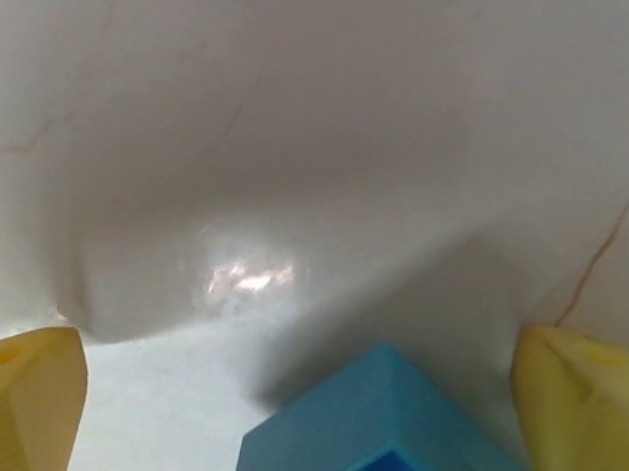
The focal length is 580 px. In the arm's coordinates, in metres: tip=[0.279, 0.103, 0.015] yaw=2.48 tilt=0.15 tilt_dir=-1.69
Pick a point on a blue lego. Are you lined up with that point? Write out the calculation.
Blue lego: at (382, 437)
Where the gripper would land: (299, 351)
Gap right in the image ≈ 0.012 m
Gap up in the image ≈ 0.004 m
Image right, in the arm's axes = (cos(yaw), sin(yaw)) = (cos(2.48), sin(2.48)) = (-0.789, 0.614)
Image up, in the arm's axes = (-sin(yaw), cos(yaw)) = (-0.614, -0.789)
Move = gap right * image right + gap up * image up = 0.012 * (-0.789, 0.614) + 0.004 * (-0.614, -0.789) = (-0.012, 0.004) m
Goal = tip + move = (0.279, 0.103) + (-0.012, 0.004) = (0.267, 0.107) m
Distance to move = sqrt((-0.012)^2 + 0.004^2) = 0.013 m
Lined up (within 0.02 m)? 0.013 < 0.02, so yes
